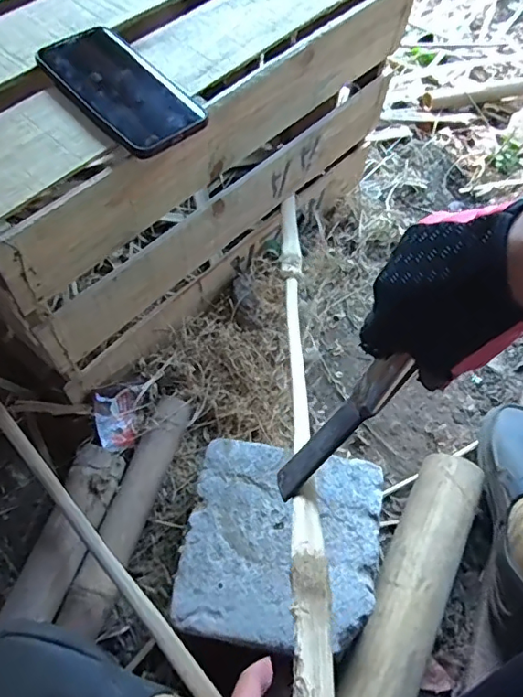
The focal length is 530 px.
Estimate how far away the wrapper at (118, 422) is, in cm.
66.0
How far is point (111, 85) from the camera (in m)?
0.470
